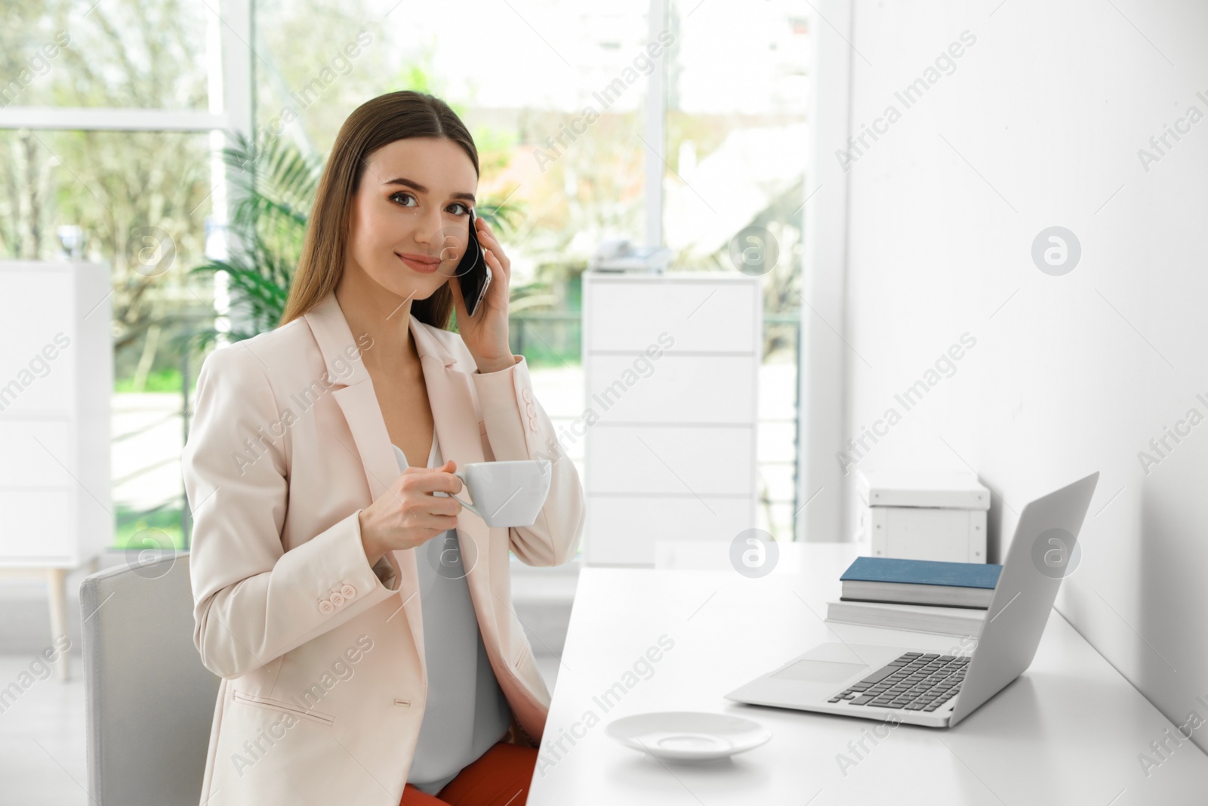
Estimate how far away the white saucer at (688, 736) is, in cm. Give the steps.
Edges: (608, 734), (771, 734)
Physical size ≈ 18.7 cm
Apparent size = 771 − 608 = 163 px
Focal length ≈ 1070 px
Distance = focal length × physical size ÷ apparent size = 1070 × 18.7 ÷ 163 = 122.8 cm
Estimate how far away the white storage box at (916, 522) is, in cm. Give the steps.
Edges: (861, 516), (987, 516)
Physical size ≈ 24.9 cm
Apparent size = 987 − 861 = 126 px
Distance = focal length × physical size ÷ apparent size = 1070 × 24.9 ÷ 126 = 211.5 cm
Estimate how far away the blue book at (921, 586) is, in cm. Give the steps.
Edges: (841, 577), (995, 587)
Physical size ≈ 25.8 cm
Apparent size = √((995 − 841)² + (587 − 577)²) = 154 px
Distance = focal length × physical size ÷ apparent size = 1070 × 25.8 ÷ 154 = 179.3 cm
